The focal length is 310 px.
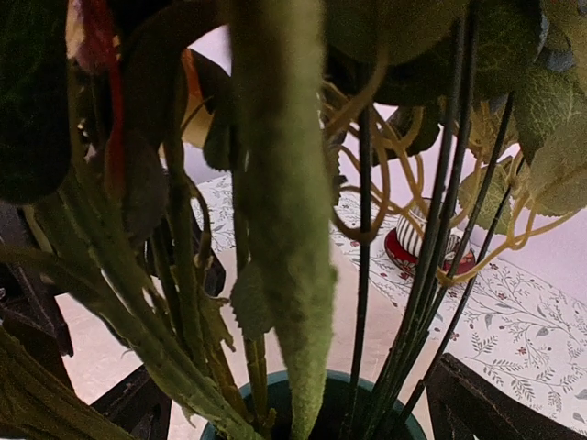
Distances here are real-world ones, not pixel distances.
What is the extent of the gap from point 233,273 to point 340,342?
19.0cm

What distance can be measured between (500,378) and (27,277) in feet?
1.42

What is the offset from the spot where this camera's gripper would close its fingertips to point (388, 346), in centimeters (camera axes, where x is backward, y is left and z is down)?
(-24.9, -11.0, 10.0)

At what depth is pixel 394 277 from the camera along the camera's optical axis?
0.45m

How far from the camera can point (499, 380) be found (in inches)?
11.17

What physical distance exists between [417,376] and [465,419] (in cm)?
27.3

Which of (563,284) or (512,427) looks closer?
(512,427)

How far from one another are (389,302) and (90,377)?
1.291 ft

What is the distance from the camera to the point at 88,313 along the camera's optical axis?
0.36 metres

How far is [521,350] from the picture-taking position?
316 millimetres

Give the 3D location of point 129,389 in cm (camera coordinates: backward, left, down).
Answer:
(-7.0, 4.6, 4.8)

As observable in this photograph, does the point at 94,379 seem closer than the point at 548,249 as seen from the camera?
Yes

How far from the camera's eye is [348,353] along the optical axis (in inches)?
13.18

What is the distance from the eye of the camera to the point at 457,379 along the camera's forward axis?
7.4 centimetres

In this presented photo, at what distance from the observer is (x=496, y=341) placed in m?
0.33

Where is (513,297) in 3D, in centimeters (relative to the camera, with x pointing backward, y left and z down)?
(-40.0, -34.4, 12.4)

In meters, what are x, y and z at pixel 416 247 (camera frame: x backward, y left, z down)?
(-0.454, -0.186, 0.045)

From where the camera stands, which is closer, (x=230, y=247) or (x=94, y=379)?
(x=94, y=379)

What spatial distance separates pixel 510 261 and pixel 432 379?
1.671 ft

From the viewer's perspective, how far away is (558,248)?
39.2 centimetres

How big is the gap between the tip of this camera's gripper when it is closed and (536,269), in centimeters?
54.4

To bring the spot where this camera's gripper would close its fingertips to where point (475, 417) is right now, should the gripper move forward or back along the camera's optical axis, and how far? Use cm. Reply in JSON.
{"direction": "back", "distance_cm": 3.0}

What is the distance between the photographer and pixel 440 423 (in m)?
0.08

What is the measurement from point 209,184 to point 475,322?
0.61 m

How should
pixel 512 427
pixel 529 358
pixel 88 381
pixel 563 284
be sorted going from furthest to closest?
pixel 563 284 > pixel 529 358 > pixel 88 381 > pixel 512 427

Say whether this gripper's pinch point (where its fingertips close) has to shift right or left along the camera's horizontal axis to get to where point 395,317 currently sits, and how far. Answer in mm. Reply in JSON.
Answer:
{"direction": "right", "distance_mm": 130}

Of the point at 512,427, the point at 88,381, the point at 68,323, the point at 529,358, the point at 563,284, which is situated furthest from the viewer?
the point at 563,284
